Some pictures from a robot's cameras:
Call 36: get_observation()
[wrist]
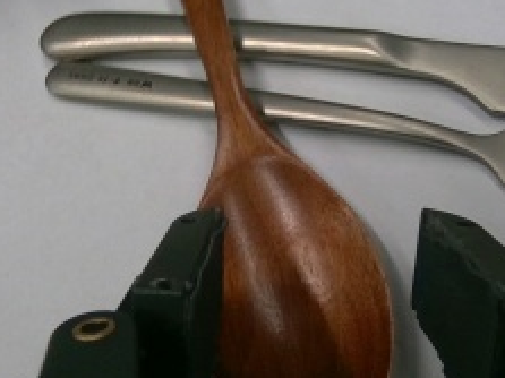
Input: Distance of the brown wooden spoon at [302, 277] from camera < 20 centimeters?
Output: Yes.
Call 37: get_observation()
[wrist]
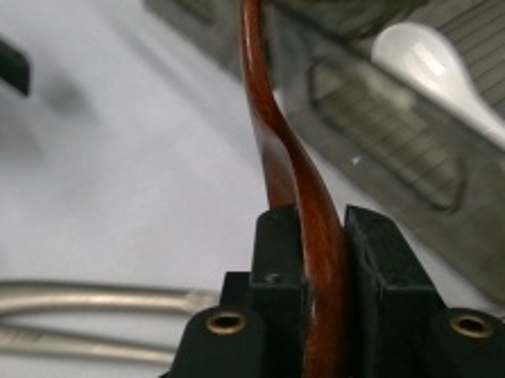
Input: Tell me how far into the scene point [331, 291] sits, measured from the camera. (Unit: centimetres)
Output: 7.9 centimeters.
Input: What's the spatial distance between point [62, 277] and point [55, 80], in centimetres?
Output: 15.9 centimeters.
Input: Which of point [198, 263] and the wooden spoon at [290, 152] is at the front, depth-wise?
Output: The wooden spoon at [290, 152].
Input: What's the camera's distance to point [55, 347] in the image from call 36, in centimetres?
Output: 6.0 centimeters.
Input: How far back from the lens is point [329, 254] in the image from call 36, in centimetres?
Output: 9.0 centimeters.
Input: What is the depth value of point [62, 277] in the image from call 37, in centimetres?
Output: 23.0 centimeters.
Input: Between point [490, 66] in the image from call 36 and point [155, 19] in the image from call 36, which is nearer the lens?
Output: Point [490, 66] in the image from call 36.
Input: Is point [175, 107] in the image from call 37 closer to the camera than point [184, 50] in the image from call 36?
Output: No.
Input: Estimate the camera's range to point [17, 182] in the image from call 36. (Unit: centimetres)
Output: 14.5 centimeters.
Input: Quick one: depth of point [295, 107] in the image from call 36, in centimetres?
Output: 13.3 centimeters.
